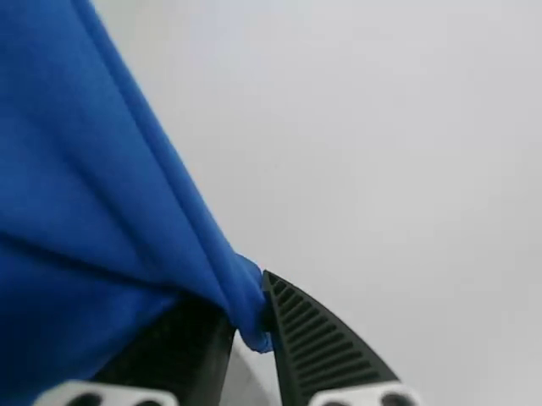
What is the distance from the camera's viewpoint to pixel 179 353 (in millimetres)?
89

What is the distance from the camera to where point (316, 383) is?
0.082 m

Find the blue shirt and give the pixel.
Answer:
(76, 211)
